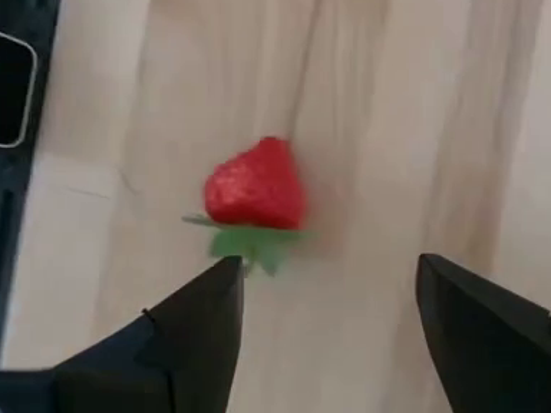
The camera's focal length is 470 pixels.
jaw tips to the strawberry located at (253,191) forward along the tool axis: 0.043 m
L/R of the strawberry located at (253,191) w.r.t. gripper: Left
